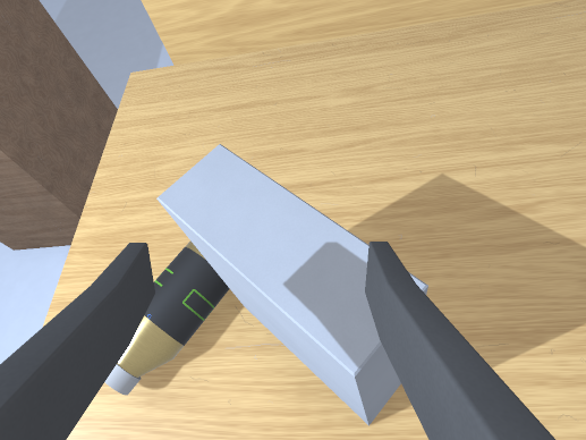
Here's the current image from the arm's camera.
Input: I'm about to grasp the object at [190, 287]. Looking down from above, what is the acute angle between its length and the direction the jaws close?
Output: 53 degrees
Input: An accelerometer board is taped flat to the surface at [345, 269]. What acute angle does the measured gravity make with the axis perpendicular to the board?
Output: 0 degrees
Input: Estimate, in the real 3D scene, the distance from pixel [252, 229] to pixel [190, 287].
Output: 5.4 inches
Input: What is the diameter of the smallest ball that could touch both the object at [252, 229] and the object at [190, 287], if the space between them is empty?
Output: 0.5 inches
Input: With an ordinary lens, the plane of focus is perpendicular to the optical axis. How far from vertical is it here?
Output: 57 degrees
